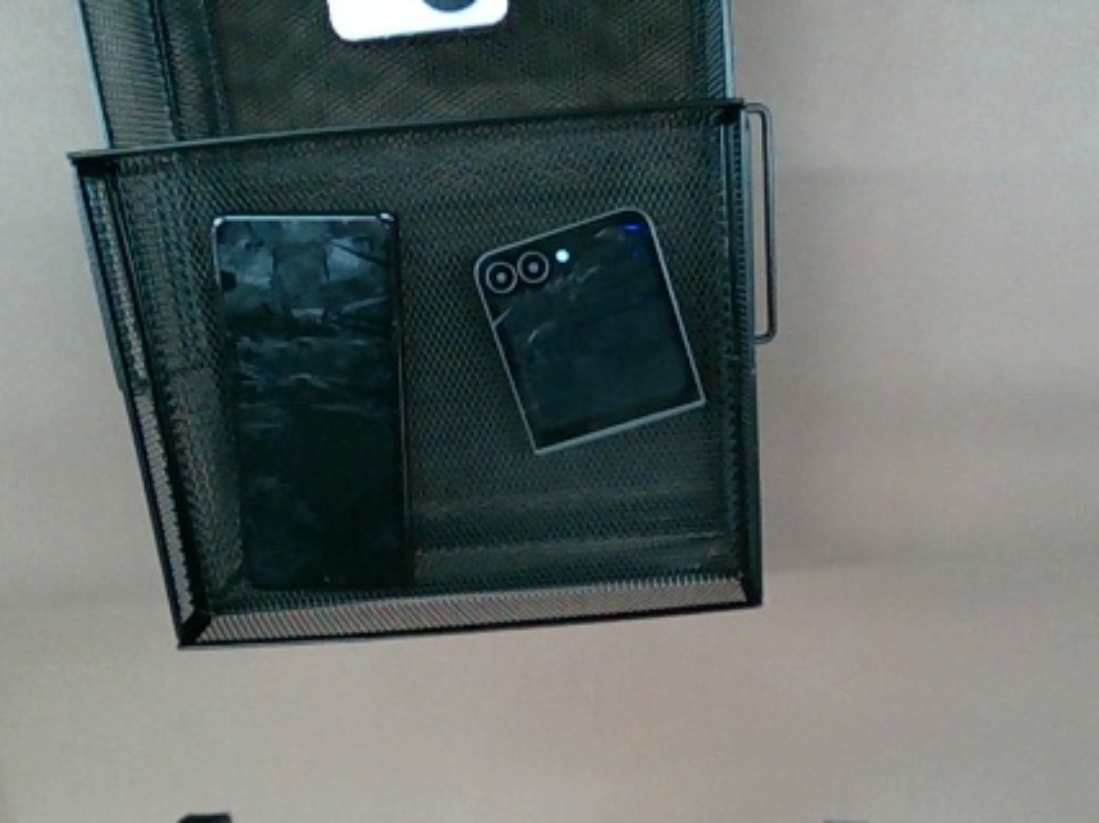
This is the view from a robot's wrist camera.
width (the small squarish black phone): 7.6 centimetres
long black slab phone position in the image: (310, 402)
